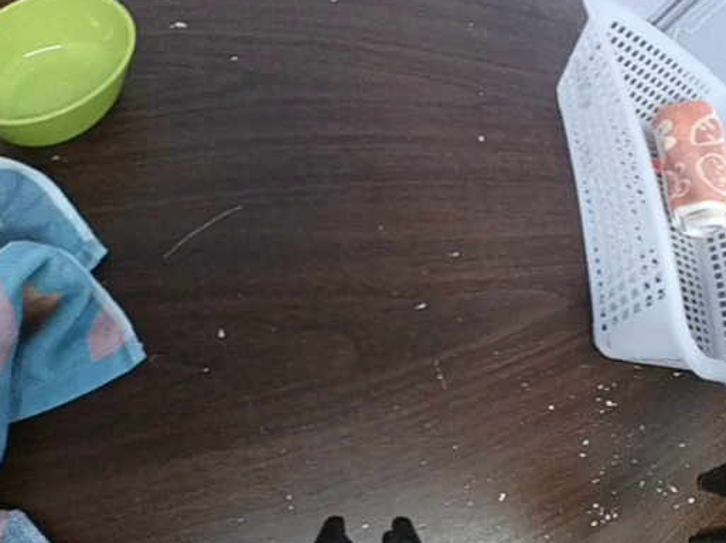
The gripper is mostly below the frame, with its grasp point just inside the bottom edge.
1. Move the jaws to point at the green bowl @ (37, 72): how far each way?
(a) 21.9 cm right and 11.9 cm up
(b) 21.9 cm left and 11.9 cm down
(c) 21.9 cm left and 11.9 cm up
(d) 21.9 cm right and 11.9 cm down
c
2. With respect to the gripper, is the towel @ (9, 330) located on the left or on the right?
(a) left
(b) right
a
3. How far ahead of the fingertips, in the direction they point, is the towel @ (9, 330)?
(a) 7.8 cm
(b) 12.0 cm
a
